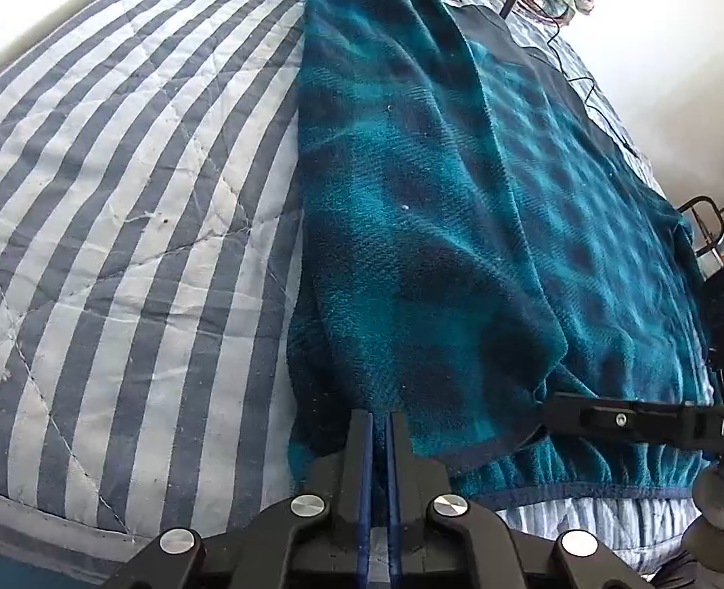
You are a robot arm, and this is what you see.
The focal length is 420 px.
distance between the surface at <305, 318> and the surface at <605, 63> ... 213 cm
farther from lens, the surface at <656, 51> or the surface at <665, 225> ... The surface at <656, 51>
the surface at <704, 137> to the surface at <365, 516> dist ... 269 cm
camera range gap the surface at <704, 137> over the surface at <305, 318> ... 148 cm
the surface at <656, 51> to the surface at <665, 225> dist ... 168 cm
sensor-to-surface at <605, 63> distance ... 153 cm
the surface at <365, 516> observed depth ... 8 cm
